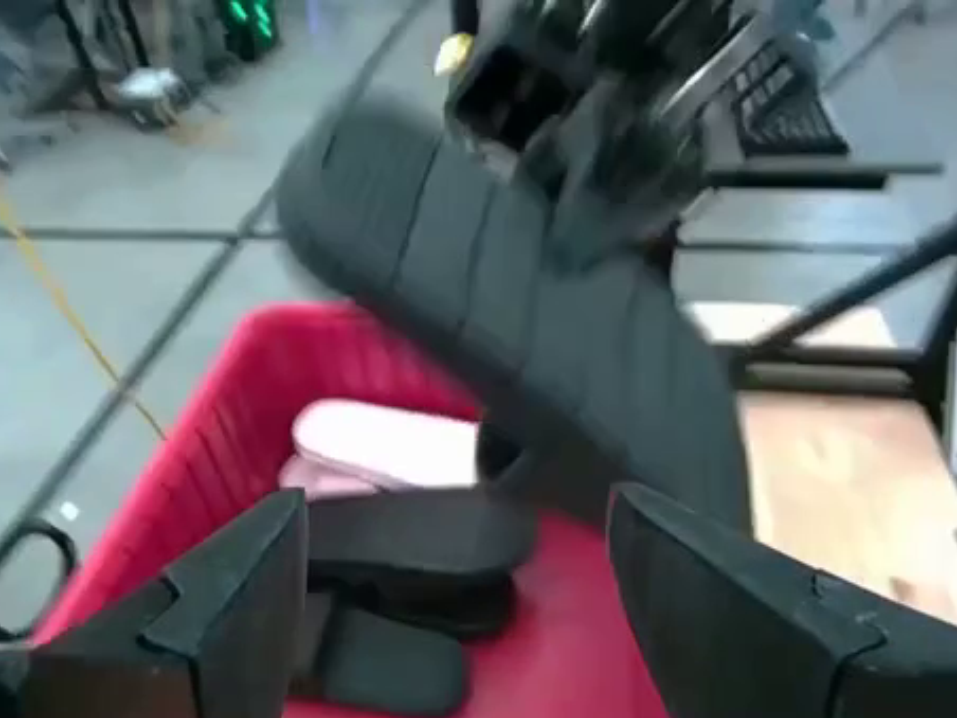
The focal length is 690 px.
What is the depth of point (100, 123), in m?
4.452
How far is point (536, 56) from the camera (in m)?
0.307
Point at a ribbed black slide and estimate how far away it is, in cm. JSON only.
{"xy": [377, 666], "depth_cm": 60.3}
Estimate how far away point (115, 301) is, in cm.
283.9
